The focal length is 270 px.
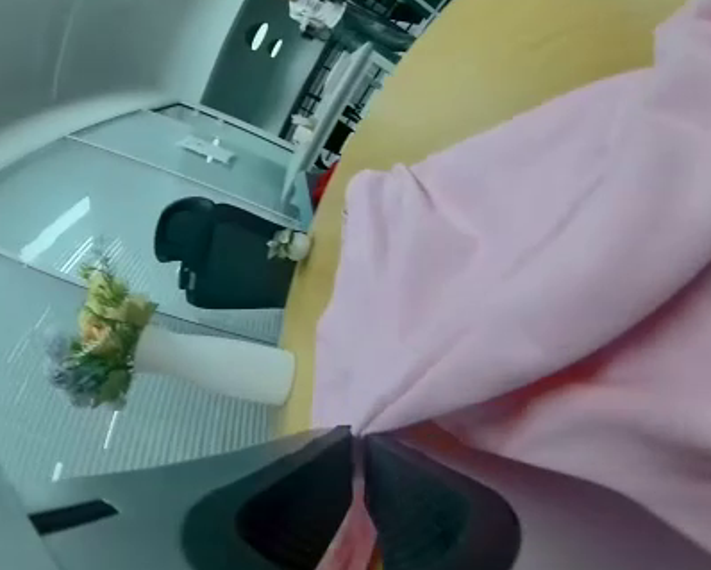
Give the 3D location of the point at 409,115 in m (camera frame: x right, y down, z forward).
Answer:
(0.076, -0.242, 0.344)

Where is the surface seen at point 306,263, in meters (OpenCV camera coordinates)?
(-0.106, -0.046, 0.576)

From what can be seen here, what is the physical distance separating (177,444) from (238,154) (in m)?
2.472

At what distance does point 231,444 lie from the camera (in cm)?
70.2

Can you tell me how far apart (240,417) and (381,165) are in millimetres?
835

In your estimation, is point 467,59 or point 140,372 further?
point 140,372

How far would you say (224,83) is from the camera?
2.971 m

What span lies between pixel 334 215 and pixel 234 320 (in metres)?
0.755

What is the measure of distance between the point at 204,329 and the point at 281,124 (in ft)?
12.065

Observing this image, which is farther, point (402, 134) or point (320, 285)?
point (320, 285)

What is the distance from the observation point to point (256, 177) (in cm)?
213.1

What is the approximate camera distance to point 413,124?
32.3cm

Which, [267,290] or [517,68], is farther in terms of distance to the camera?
[267,290]

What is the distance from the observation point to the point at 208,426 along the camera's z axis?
703 mm

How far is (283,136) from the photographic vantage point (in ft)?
11.838

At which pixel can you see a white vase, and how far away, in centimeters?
[217, 365], 35.9 centimeters

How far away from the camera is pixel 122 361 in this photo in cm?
28.7

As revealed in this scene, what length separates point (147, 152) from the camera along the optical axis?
155.1cm
